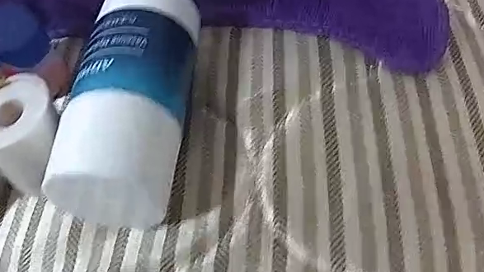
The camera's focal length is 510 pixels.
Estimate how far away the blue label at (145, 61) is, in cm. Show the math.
True size ≈ 3.3 cm
Edge pixels: (86, 46), (192, 73)
Size in the image = √((192 - 86)² + (73 - 46)²) = 109 px
Depth = focal length · true size / size in the image = 510 · 3.3 / 109 = 15.4 cm
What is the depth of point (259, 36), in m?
0.179
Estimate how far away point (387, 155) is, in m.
0.142
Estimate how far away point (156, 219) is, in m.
0.142
